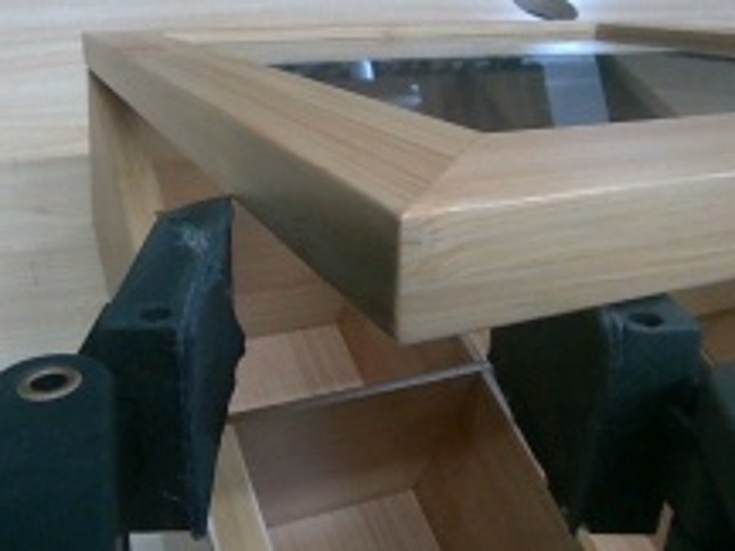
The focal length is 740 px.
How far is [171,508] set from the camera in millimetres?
80

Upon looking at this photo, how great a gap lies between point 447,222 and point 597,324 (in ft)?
0.069

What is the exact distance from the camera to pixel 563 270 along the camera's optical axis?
80 mm

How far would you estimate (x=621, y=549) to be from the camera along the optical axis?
24.9 cm

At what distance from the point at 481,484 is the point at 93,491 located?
0.542 ft

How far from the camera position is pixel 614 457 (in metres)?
0.081

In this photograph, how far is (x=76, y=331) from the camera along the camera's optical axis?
0.263 meters

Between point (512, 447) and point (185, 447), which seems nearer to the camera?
point (185, 447)

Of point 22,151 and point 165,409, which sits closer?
point 165,409

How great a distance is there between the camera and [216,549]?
151mm

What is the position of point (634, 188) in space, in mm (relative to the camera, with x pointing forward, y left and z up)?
(79, -28, 9)

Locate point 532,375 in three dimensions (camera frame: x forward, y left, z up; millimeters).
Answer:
(95, -20, -12)

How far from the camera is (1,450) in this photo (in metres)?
0.060

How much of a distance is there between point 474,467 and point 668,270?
0.443 ft

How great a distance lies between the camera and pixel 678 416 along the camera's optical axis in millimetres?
78

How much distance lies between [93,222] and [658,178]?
0.258m

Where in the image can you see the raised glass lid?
(600, 151)

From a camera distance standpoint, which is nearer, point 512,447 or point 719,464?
point 719,464
